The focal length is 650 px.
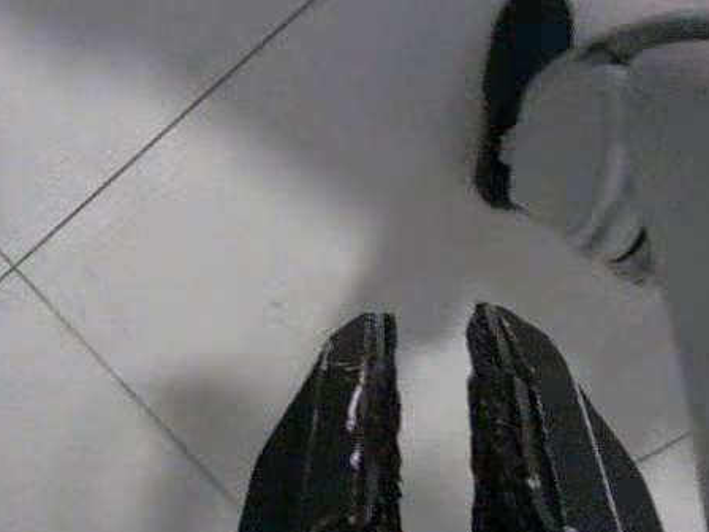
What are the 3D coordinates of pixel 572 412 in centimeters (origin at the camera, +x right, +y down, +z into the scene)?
(2.8, 1.8, 8.3)

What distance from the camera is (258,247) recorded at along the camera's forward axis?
641 millimetres

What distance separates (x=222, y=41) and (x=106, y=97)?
12.7 cm

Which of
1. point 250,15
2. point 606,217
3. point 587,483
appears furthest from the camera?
point 250,15

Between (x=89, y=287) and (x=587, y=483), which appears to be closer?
(x=587, y=483)

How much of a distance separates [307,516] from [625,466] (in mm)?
38

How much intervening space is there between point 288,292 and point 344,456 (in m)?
0.577

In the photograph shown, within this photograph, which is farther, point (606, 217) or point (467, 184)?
point (467, 184)

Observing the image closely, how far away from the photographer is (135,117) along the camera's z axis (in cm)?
60.9

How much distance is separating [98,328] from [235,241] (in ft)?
0.588

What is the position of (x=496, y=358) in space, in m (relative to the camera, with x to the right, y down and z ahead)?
(0.020, 0.013, 0.093)

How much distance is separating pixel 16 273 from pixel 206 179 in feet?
0.762

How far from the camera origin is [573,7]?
54.5 cm

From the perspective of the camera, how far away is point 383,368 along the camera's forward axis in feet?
0.298

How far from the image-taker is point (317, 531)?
0.069 metres

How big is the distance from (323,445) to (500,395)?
0.025 m

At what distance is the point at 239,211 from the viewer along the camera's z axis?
2.077ft

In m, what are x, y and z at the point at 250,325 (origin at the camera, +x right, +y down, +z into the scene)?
(-0.106, 0.060, 0.663)

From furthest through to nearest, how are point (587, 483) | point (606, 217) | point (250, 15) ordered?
point (250, 15) > point (606, 217) > point (587, 483)

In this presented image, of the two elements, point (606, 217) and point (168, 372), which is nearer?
point (606, 217)

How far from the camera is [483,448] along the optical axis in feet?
0.282

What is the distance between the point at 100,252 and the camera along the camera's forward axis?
65.7cm

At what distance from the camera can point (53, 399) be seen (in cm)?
70.3
